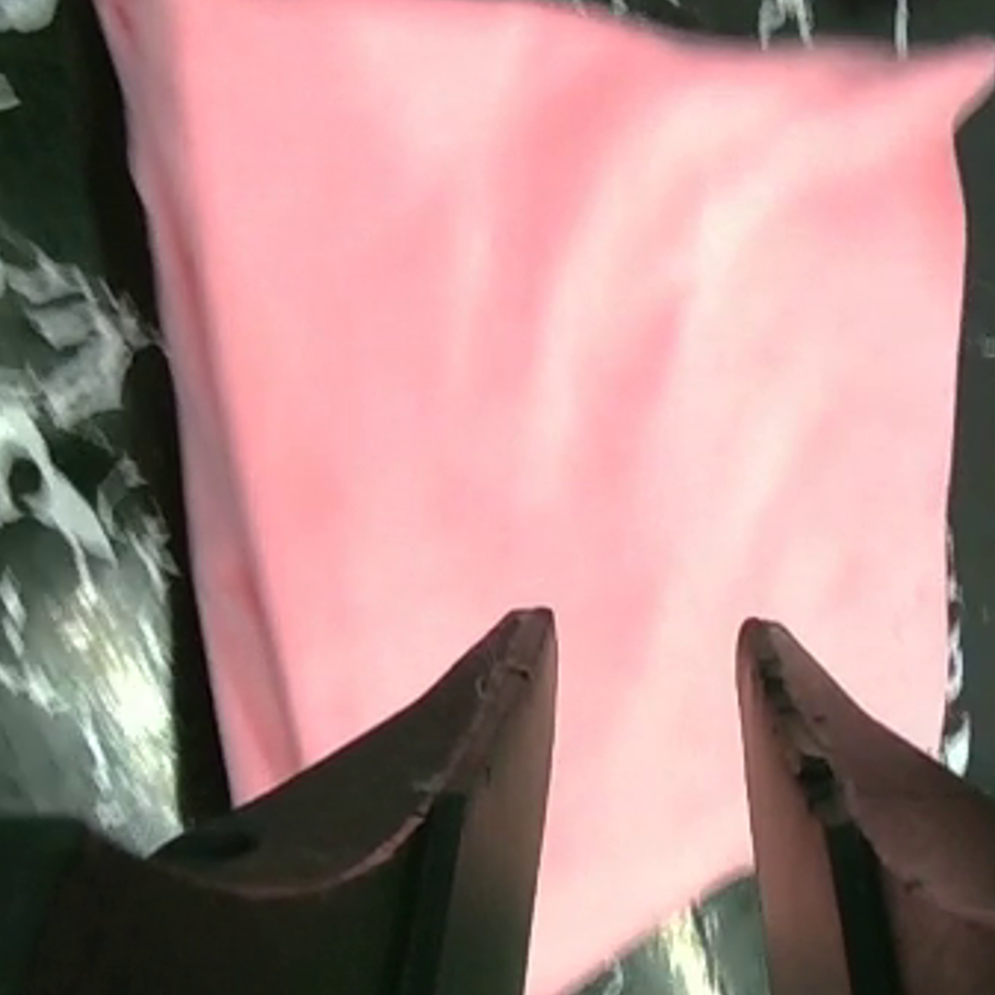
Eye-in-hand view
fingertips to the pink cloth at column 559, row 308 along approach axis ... 0.095 m
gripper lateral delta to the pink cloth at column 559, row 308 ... left by 0.019 m
